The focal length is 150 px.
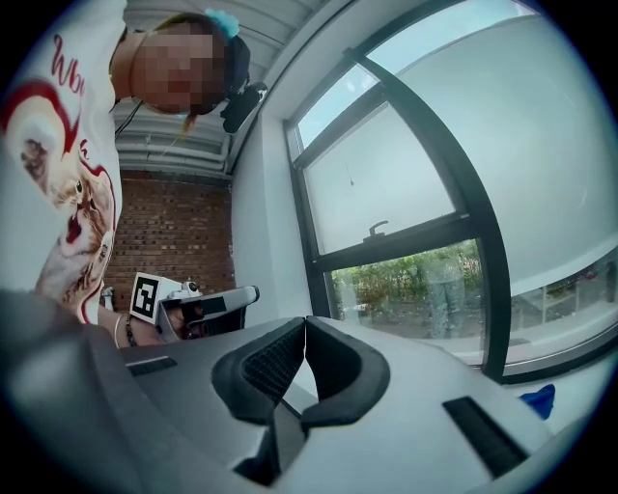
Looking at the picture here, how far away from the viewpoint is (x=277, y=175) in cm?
106.8

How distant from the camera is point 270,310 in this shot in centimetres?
86.5

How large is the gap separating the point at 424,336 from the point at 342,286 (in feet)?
1.833

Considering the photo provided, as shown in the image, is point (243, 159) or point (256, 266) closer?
point (256, 266)

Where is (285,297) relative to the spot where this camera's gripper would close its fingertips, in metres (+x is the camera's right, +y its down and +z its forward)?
(-0.117, 0.274, 0.727)

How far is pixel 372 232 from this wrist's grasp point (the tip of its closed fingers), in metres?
0.703

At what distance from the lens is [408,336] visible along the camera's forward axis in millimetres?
580

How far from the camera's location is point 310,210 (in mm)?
1050

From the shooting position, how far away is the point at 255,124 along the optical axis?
1.301m

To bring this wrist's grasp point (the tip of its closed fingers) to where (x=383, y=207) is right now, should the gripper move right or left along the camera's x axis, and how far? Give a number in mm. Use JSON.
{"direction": "right", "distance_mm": 395}

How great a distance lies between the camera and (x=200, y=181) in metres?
1.672

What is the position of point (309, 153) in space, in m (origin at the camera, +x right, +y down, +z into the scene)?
(0.026, -0.696, 1.032)

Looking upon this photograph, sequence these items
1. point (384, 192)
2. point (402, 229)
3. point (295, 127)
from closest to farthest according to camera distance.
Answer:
point (402, 229) < point (384, 192) < point (295, 127)

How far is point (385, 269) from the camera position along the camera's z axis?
2.330 ft

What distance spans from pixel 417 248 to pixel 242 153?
2.023 m

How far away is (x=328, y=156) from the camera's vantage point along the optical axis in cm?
95.0

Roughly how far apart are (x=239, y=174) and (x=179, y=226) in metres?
0.974

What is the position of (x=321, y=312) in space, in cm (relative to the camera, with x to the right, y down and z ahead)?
(10.1, 46.7, 92.3)

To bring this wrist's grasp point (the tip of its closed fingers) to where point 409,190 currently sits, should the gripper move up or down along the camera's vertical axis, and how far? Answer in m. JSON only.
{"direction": "up", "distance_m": 0.294}

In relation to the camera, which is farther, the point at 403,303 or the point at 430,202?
the point at 403,303

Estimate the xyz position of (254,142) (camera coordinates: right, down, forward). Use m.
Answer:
(-0.517, -1.009, 1.242)

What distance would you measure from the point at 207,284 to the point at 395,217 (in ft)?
6.170

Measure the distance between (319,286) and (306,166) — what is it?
37.00 inches

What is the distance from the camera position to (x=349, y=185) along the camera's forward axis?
2.712 ft

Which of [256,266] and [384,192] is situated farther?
[256,266]

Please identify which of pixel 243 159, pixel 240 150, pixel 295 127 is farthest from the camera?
pixel 240 150

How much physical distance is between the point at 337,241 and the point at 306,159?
70.6 centimetres
